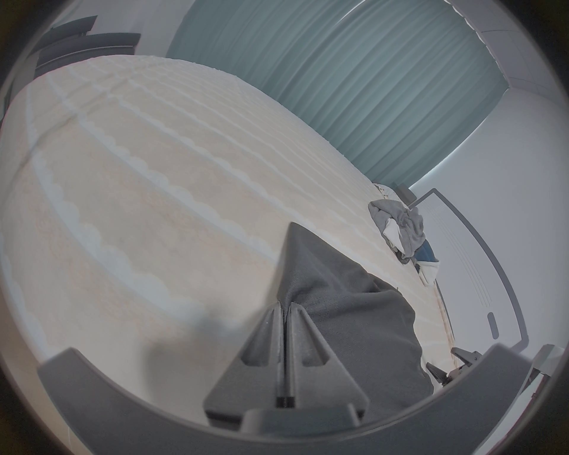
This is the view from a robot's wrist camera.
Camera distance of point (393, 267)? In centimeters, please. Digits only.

34.7

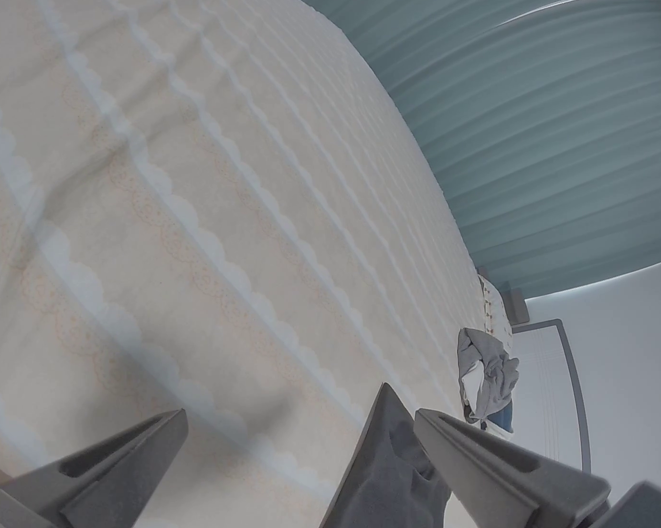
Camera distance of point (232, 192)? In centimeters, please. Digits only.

18.4

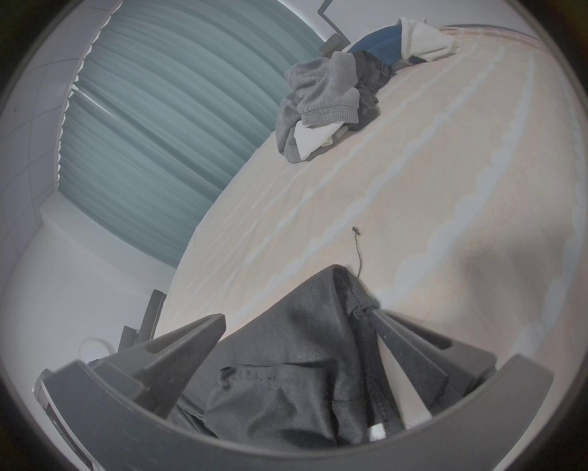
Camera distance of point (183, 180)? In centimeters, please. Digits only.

138.7

